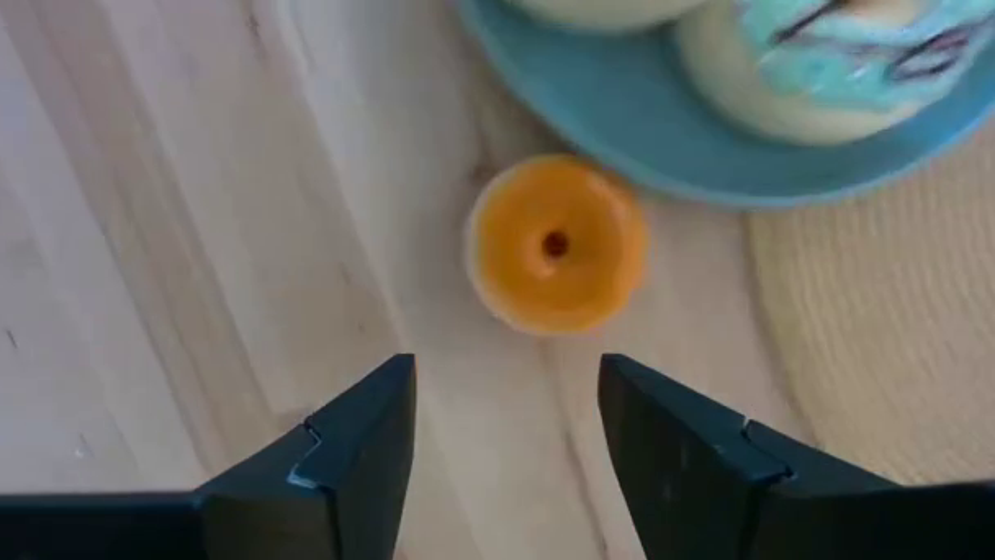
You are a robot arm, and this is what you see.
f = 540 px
Quick sanity check: is the teal plate seen at [666, 133] closer than 8 inches to the end effector tips? True or false?
true
